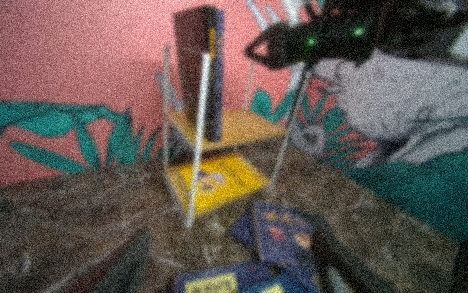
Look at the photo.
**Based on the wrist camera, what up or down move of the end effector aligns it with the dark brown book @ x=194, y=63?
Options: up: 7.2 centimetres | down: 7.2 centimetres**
up: 7.2 centimetres

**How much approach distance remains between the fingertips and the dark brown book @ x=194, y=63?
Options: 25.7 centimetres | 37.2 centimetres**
25.7 centimetres

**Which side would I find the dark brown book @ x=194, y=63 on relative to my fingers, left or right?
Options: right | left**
left

